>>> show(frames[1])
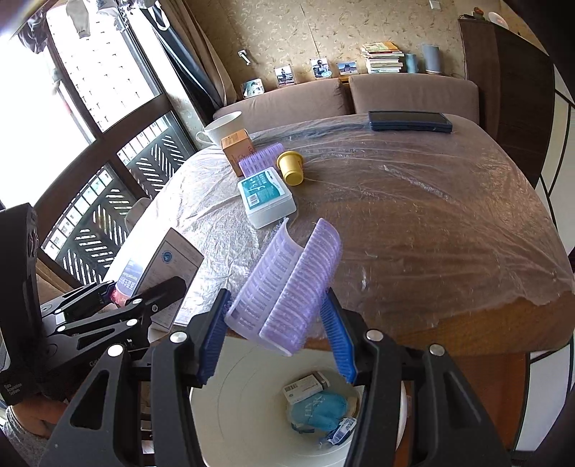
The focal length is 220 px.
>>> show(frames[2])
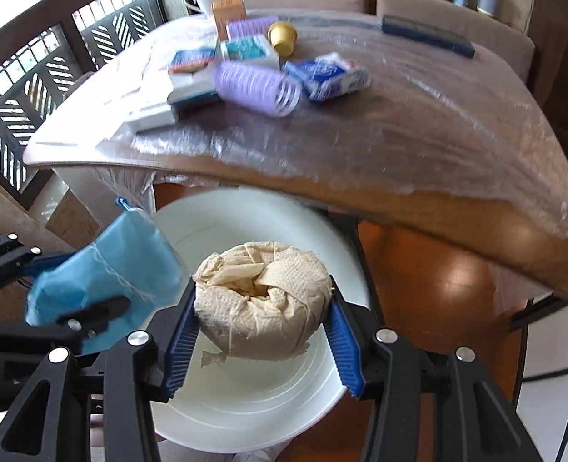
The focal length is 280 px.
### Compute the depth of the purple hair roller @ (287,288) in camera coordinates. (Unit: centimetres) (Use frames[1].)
I'd say 10.7 cm.

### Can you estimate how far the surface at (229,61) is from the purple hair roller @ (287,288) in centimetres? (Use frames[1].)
It comes to 189.0 cm.

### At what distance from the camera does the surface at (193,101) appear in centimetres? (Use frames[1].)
It's 128.2 cm away.

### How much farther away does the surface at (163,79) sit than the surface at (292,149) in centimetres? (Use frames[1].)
Estimated 75.3 cm.

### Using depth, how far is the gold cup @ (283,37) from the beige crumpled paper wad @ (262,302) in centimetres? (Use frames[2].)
Estimated: 31.9 cm.

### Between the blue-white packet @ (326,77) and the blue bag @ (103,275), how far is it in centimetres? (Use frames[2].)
About 23.1 cm.

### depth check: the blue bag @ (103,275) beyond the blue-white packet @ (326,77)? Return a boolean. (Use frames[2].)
False

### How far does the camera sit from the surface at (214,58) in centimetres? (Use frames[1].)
The camera is 112.0 cm from the surface at (214,58).

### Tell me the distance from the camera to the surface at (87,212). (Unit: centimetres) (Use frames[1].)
90.6 cm or so.

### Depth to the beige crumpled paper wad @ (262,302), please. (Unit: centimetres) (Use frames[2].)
9.0 cm from the camera.

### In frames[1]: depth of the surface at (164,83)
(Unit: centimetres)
Roughly 114.0 cm.

